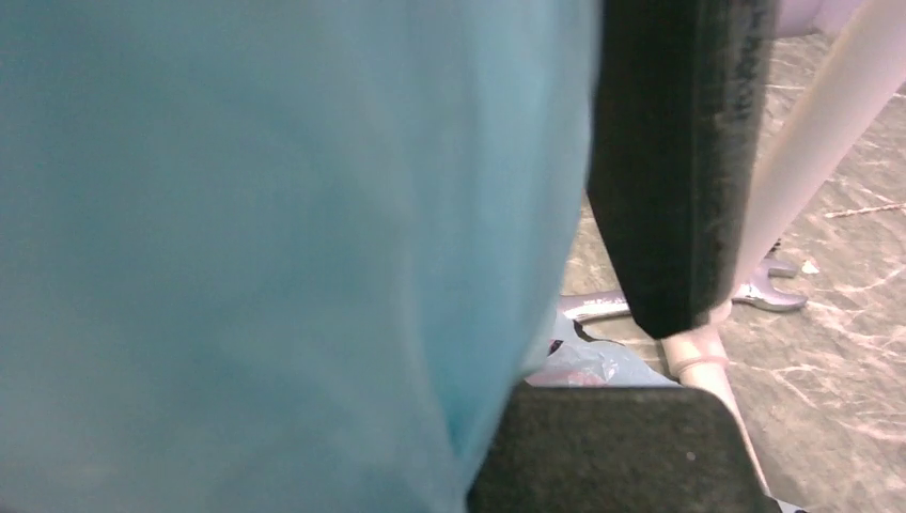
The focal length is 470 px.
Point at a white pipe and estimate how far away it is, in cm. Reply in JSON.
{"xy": [860, 79], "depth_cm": 15.7}
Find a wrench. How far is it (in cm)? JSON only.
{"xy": [598, 305], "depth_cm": 33.0}
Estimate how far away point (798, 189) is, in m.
0.20
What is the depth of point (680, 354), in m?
0.28
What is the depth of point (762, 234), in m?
0.22
